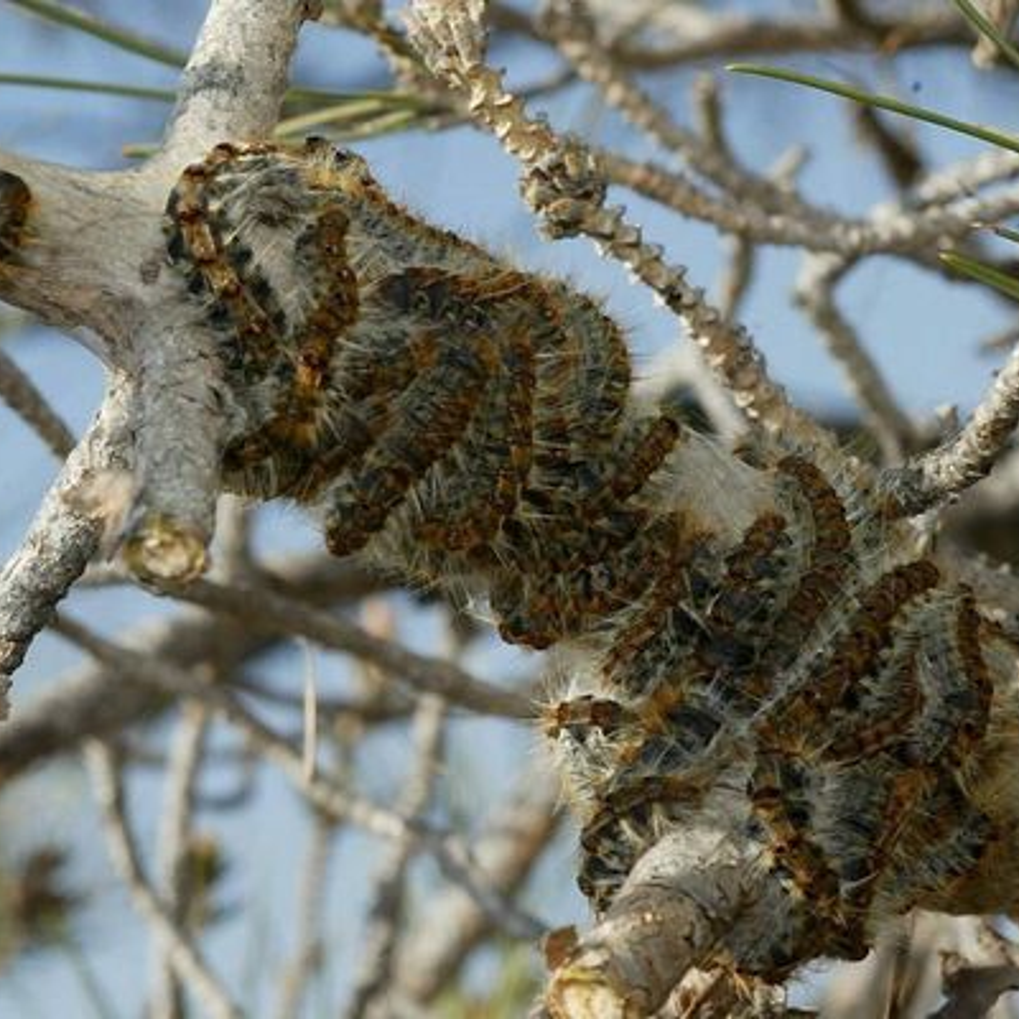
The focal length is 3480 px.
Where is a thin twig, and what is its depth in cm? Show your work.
Position in the image: (314, 788)
Edge pixels: (59, 620), (543, 931)
Span in the image = sqrt((543 - 59)^2 + (931 - 620)^2) = 575 px
Actual span: about 7.5 cm
Depth = focal length * actual span / span in the image = 3480 * 7.5 / 575 = 45.4 cm
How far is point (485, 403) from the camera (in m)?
0.322
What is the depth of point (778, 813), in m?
0.328
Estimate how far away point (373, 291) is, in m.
0.318
